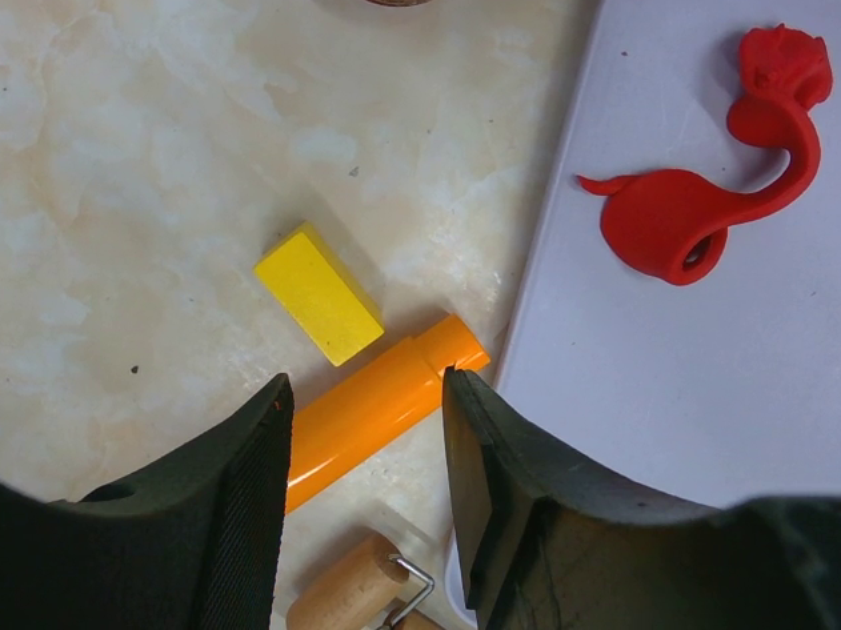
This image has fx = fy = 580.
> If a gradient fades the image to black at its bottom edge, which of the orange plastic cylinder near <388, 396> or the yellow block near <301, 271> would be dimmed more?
the orange plastic cylinder
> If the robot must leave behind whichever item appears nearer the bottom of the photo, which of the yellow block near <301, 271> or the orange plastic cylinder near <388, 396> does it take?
the yellow block
